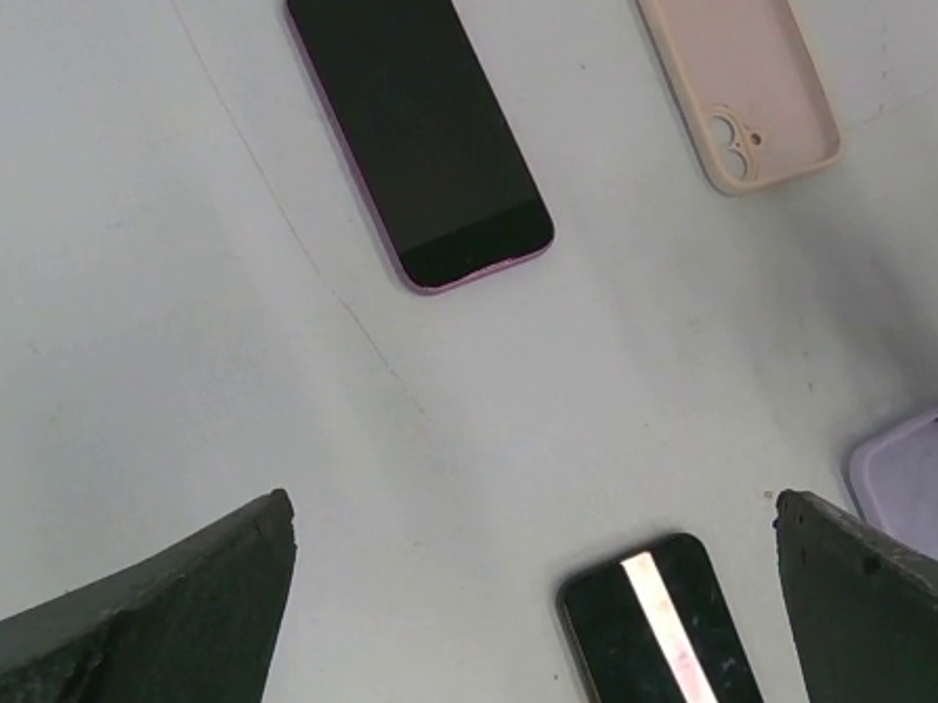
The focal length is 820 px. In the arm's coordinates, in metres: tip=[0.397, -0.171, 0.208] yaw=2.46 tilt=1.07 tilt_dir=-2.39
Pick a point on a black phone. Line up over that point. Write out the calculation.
Black phone: pixel (399, 76)
Spot straight below the gripper: (426, 538)
Gap right in the image ≈ -0.015 m
Gap up in the image ≈ 0.195 m
Image right, in the arm's axes = (cos(yaw), sin(yaw)) = (cos(2.46), sin(2.46)) = (-0.777, 0.630)
Image up, in the arm's axes = (-sin(yaw), cos(yaw)) = (-0.630, -0.777)
Move = gap right · image right + gap up · image up = -0.015 · (-0.777, 0.630) + 0.195 · (-0.630, -0.777) = (-0.111, -0.161) m
New position = tip + move = (0.397, -0.171) + (-0.111, -0.161) = (0.286, -0.332) m
Distance to move = √((-0.111)² + (-0.161)²) = 0.196 m
Lined up already (within 0.02 m)? 0.196 ≥ 0.02, so no
